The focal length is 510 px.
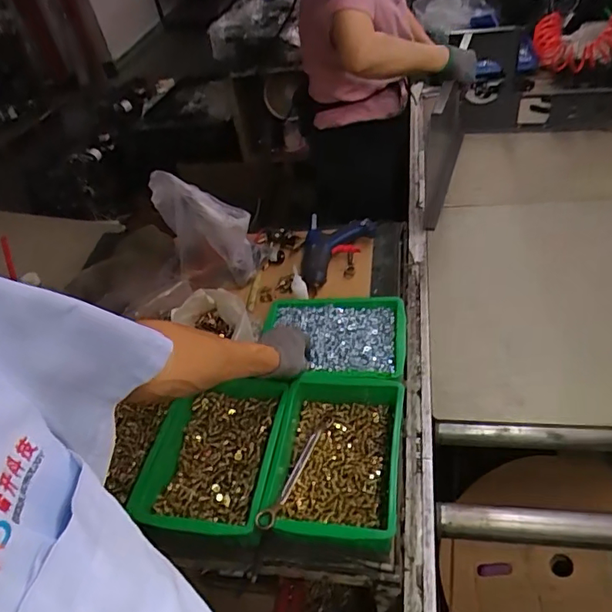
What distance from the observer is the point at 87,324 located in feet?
1.170

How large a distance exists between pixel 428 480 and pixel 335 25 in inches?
34.34

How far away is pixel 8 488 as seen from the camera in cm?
23.9

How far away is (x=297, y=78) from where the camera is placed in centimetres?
190.1

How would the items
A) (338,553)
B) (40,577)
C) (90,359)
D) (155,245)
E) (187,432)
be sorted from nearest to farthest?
1. (40,577)
2. (90,359)
3. (338,553)
4. (187,432)
5. (155,245)

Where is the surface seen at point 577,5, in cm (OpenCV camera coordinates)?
(104.9, -116.0, 197.9)

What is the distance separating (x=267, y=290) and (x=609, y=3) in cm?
196.5

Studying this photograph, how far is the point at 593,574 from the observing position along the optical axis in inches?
32.30

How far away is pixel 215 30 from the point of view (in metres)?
1.998

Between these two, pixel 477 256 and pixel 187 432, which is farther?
pixel 477 256

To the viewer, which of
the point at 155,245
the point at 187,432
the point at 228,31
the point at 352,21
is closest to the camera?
the point at 187,432

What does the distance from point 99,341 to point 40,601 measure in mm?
189

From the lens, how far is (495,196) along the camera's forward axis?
124.2cm

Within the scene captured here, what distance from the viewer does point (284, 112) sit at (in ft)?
7.030

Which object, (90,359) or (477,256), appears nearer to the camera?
(90,359)

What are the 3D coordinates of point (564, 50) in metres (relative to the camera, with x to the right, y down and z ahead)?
(0.867, -0.857, 1.718)

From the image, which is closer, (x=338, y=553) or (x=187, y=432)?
(x=338, y=553)

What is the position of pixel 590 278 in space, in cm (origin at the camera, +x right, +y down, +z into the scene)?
(62.3, -6.0, 112.4)

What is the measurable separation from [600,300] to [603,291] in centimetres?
4.1

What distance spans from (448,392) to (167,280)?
25.04 inches

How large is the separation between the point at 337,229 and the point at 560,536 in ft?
2.419

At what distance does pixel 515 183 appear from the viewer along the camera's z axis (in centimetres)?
123.7

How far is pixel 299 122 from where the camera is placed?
2.106 m
